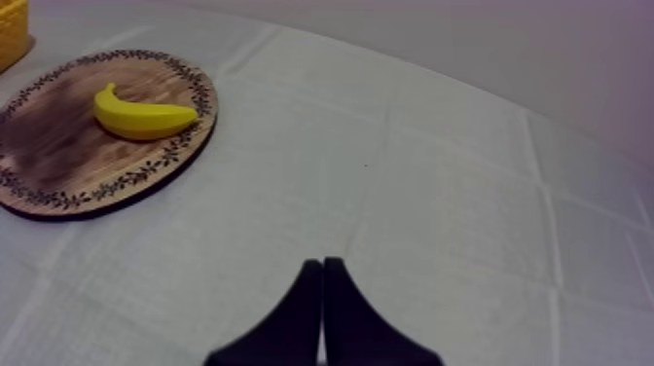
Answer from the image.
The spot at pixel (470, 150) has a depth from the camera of 47.0 cm.
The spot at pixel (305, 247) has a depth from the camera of 31.3 cm.
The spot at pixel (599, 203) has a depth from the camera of 45.7 cm.
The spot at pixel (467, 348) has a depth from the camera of 27.5 cm.
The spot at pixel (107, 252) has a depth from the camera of 26.1 cm.
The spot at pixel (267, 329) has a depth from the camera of 6.9 cm.
